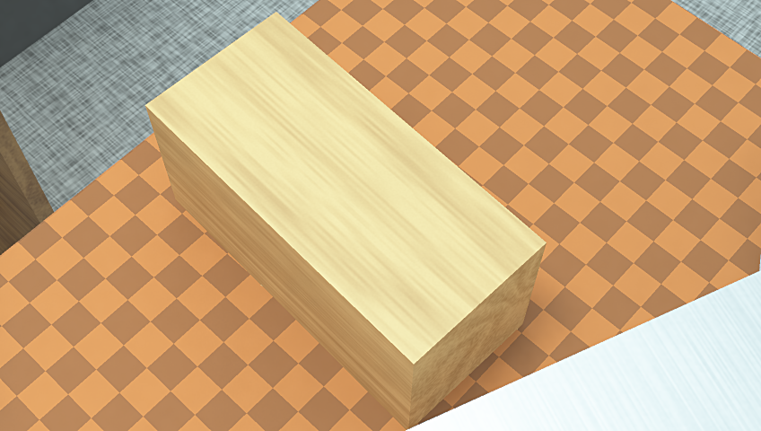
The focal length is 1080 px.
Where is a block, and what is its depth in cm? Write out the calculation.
Pixel: (346, 215)
Opposite edges: (203, 63), (492, 352)
Size in the image = √((492 − 203)² + (352 − 63)²) = 409 px
Actual size ≈ 14.1 cm
Distance from the camera = focal length × actual size / size in the image = 1080 × 14.1 / 409 = 37.2 cm
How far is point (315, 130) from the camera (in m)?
0.355
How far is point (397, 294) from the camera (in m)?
0.325
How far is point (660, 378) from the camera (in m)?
0.165
